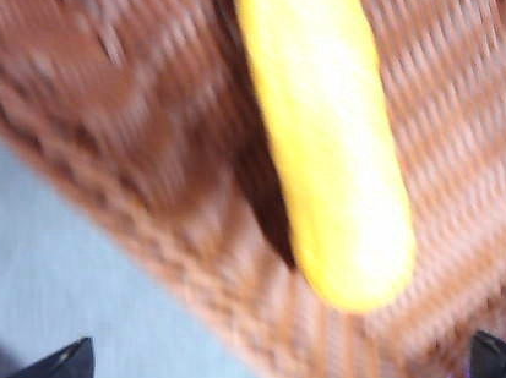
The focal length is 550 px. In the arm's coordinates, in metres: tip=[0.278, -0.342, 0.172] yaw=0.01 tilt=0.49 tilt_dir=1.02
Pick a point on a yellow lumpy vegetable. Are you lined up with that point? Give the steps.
Yellow lumpy vegetable: pixel (305, 28)
Spot straight below the gripper: (198, 308)
Error right in the picture: about 0.027 m
Error up in the picture: about 0.110 m
Picture right, in the arm's axes = (cos(yaw), sin(yaw)) = (cos(0.01), sin(0.01)) = (1.000, 0.010)
Picture up, in the arm's axes = (-sin(yaw), cos(yaw)) = (-0.010, 1.000)
Move = error right * picture right + error up * picture up = 0.027 * (1.000, 0.010) + 0.110 * (-0.010, 1.000) = (0.026, 0.110) m
Goal = tip + move = (0.278, -0.342) + (0.026, 0.110) = (0.304, -0.232) m
Length of the move = sqrt(0.026^2 + 0.110^2) = 0.113 m
Lined up (within 0.02 m)? 0.113 >= 0.02, so no
